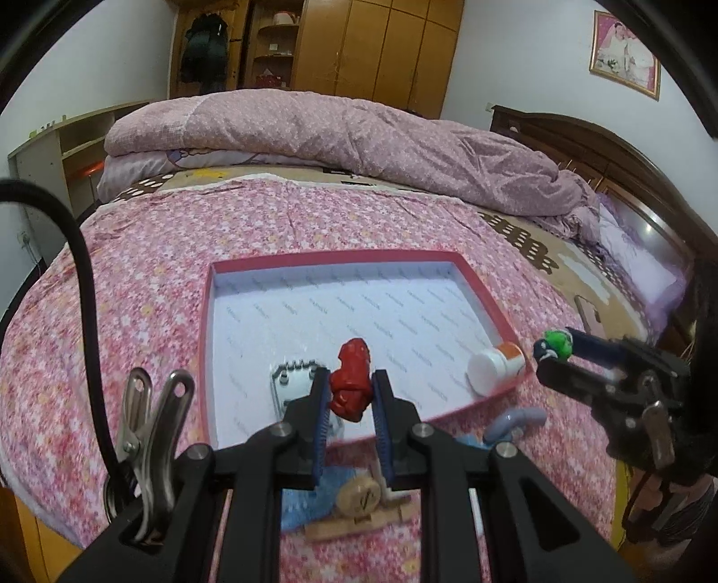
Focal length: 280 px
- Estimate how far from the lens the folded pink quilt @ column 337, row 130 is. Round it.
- About 61 cm.
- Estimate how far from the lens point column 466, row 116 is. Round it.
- About 206 cm.
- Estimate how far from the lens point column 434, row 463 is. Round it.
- About 6 cm.
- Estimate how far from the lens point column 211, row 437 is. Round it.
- About 15 cm.
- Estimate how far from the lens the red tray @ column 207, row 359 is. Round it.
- About 19 cm.
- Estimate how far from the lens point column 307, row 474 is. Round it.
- About 6 cm.
